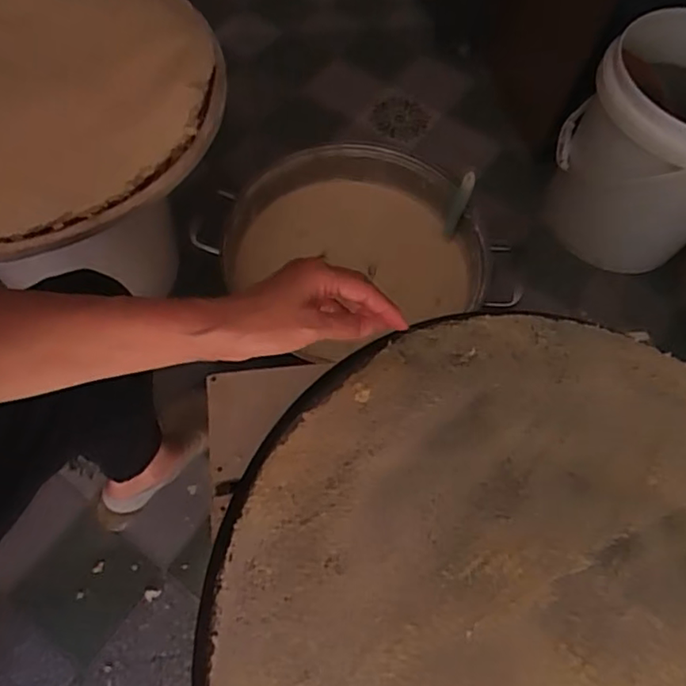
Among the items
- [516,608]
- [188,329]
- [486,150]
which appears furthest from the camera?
[486,150]

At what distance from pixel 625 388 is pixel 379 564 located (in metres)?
0.25

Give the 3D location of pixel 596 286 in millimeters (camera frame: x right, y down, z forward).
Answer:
(450, -112, 1076)

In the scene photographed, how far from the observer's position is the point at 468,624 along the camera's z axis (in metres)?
0.42

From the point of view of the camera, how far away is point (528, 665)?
1.367ft

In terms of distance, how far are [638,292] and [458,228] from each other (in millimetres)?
401

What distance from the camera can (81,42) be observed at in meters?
0.69

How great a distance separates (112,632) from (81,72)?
27.56 inches

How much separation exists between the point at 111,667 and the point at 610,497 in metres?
0.65

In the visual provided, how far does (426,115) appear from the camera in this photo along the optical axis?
1.19m

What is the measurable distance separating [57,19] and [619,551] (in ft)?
2.70

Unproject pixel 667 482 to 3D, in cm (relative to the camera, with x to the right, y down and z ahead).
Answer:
(24.4, 10.0, 47.6)

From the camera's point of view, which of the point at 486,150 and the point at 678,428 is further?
the point at 486,150

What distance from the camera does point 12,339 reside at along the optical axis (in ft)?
1.30

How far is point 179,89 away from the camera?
24.62 inches

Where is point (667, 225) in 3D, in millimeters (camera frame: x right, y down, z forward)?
(519, -198, 955)

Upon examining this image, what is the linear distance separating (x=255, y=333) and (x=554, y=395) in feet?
0.84

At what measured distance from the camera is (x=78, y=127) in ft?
2.13

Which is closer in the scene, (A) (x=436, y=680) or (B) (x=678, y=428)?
(A) (x=436, y=680)

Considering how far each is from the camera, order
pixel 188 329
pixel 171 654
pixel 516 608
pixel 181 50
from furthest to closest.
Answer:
pixel 171 654
pixel 181 50
pixel 516 608
pixel 188 329

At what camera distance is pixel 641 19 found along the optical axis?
34.81 inches

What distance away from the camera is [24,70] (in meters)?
0.68

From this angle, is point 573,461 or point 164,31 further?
point 164,31
